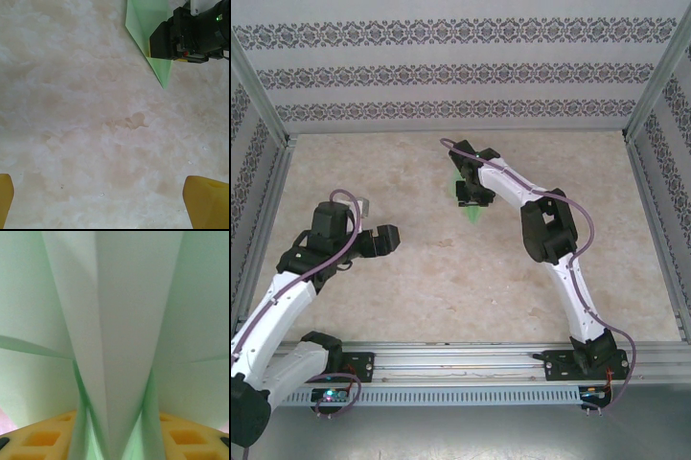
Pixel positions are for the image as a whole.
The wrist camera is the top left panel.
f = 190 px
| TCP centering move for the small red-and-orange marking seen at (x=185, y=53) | Right by 130 millimeters and up by 33 millimeters. |
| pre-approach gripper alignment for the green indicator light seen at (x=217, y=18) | Right by 153 millimeters and up by 80 millimeters. |
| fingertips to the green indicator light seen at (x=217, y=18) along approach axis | 201 millimeters. |
